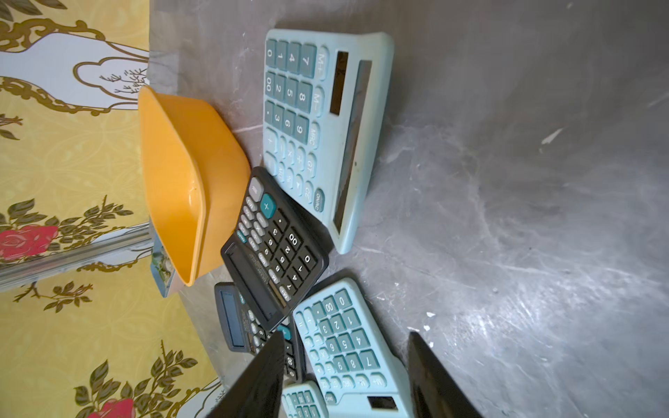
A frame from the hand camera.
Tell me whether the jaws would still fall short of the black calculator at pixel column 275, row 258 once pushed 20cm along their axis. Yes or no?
No.
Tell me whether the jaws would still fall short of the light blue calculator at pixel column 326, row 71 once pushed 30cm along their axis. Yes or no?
No.
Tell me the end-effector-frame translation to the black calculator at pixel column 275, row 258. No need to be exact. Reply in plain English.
The TCP reaches the black calculator at pixel column 275, row 258 after a tool-frame translation of 7cm to the left, 7cm down and 14cm forward.
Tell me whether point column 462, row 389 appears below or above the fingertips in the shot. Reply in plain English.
In the shot, point column 462, row 389 is below the fingertips.
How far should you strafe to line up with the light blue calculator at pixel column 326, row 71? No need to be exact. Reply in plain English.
I need to move sideways to line up with the light blue calculator at pixel column 326, row 71, and the move is 1cm to the left.
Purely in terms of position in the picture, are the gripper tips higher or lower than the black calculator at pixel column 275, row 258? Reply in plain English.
In the picture, the gripper tips appear lower than the black calculator at pixel column 275, row 258.
